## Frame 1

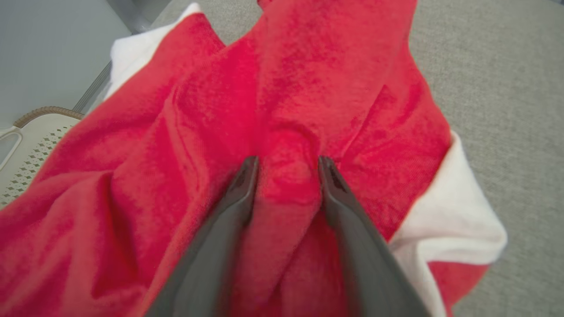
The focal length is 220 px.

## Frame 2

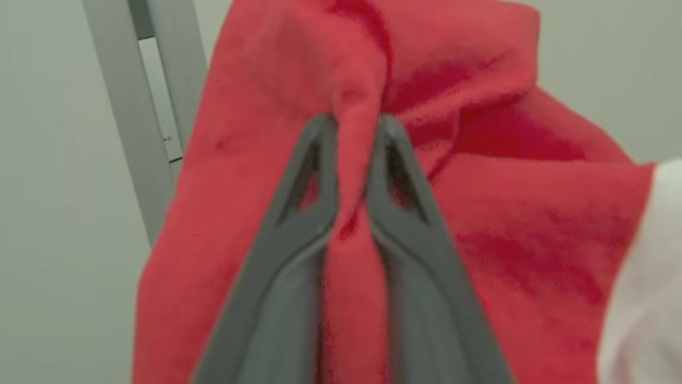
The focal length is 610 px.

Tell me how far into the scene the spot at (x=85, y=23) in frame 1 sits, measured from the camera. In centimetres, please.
38.4cm.
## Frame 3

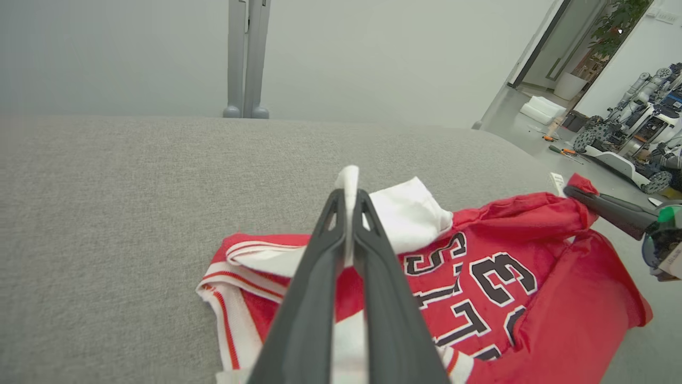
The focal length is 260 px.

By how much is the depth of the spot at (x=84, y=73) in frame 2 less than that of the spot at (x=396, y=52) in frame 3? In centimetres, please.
26.3cm.
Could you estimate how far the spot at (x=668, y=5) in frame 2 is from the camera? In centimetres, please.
76.0cm.
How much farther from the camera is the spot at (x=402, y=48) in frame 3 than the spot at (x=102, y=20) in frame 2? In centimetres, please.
26.7cm.
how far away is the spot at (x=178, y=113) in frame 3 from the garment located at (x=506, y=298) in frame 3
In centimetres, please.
68.3cm.
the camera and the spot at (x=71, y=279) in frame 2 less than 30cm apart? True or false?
False.
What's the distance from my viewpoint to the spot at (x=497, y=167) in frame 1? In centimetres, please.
9.0cm.
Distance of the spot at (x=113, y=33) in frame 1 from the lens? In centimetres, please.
44.2cm.
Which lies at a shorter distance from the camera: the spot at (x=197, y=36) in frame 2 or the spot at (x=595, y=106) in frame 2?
The spot at (x=197, y=36) in frame 2.
